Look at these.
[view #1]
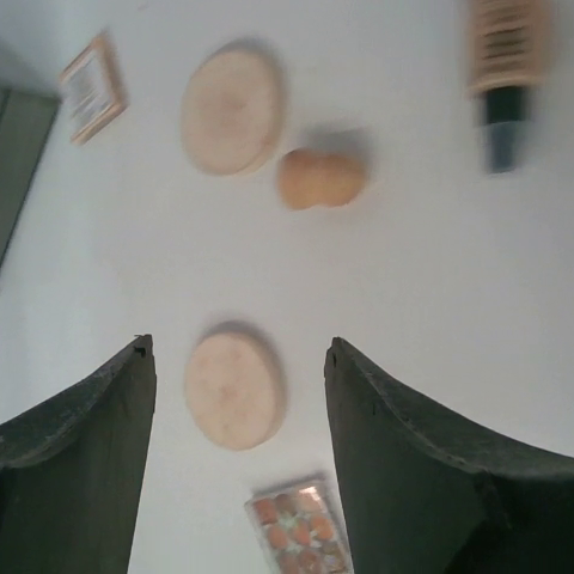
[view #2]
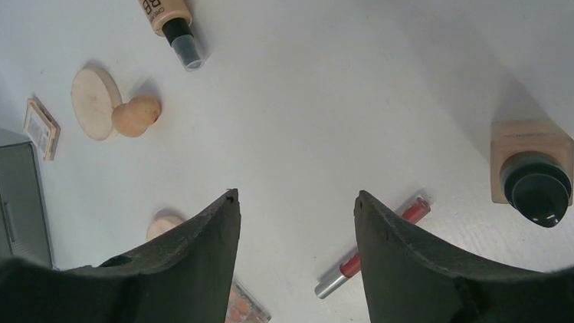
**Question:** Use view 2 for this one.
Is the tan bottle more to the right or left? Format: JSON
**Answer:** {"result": "right"}

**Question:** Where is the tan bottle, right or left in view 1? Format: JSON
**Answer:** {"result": "right"}

